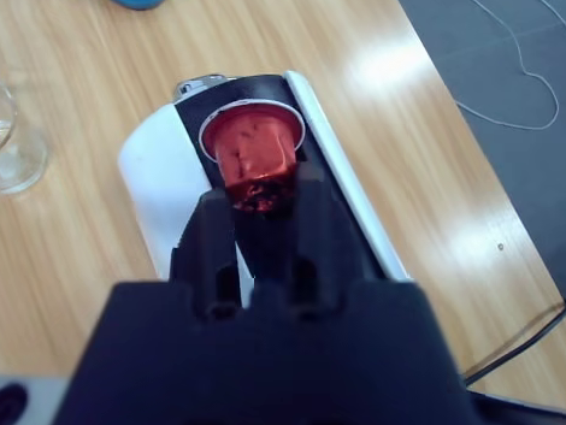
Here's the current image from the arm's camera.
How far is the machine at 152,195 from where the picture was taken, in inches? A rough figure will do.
I'd estimate 6 inches.
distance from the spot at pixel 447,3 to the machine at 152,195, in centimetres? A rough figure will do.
roughly 199 centimetres
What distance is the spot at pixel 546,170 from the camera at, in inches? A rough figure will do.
63 inches from the camera.
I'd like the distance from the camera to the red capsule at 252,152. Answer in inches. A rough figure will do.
Close to 4 inches.
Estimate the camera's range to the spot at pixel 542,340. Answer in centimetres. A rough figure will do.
It's 43 centimetres away.
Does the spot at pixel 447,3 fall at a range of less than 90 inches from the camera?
yes
